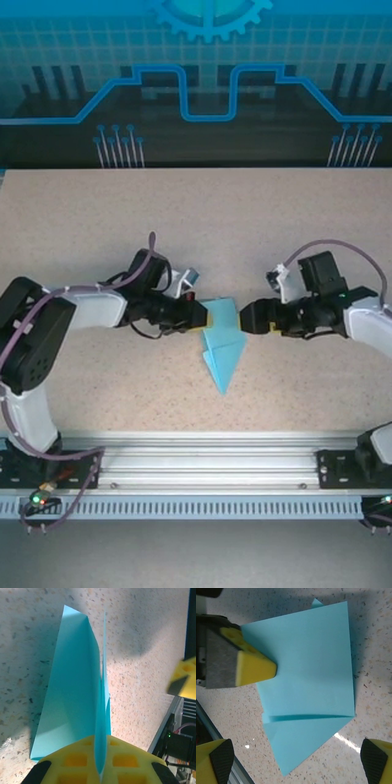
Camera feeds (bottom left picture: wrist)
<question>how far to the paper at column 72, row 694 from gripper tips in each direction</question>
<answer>0.022 m left; 0.011 m up; 0.039 m forward.</answer>
